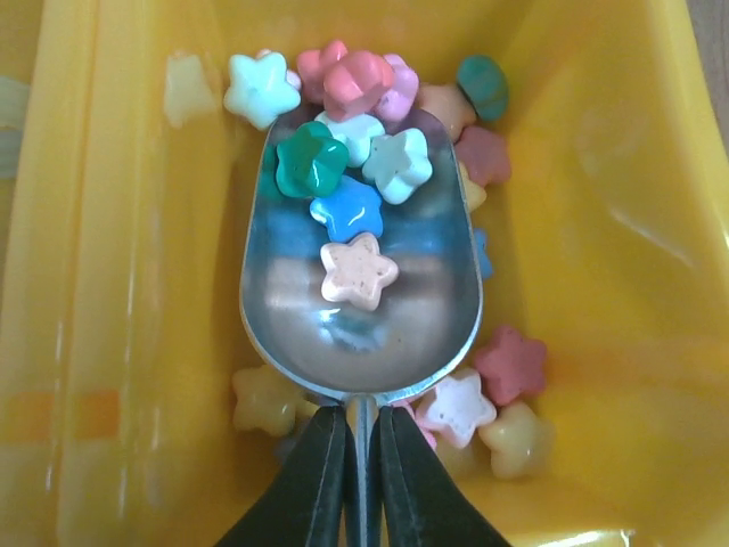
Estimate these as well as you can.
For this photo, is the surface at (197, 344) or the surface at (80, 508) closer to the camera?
surface at (80, 508)

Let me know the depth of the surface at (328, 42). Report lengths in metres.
0.147

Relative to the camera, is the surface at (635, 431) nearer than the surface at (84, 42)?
no

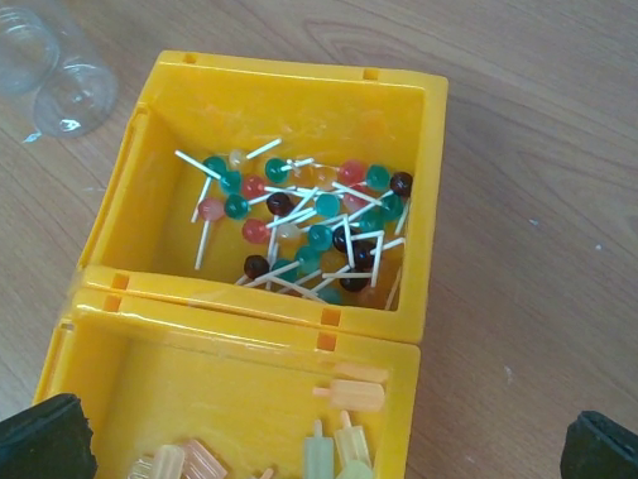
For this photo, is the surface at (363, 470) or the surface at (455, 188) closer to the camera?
surface at (363, 470)

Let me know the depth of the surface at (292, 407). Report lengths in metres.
0.250

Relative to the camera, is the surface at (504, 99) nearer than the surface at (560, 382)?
no

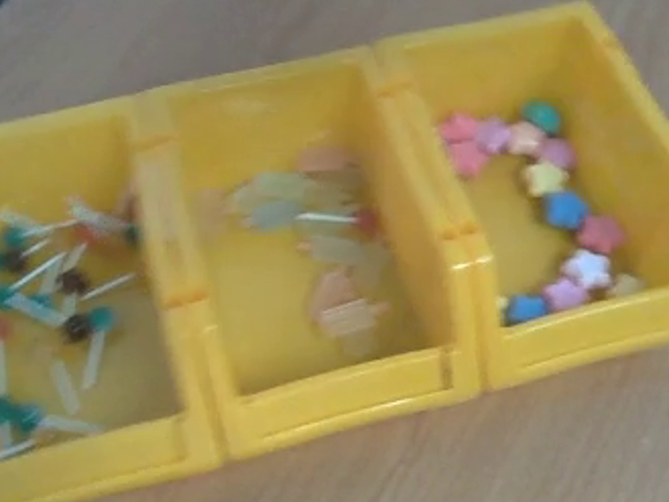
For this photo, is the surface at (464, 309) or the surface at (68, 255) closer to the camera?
surface at (464, 309)

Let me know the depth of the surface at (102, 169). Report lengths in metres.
0.412

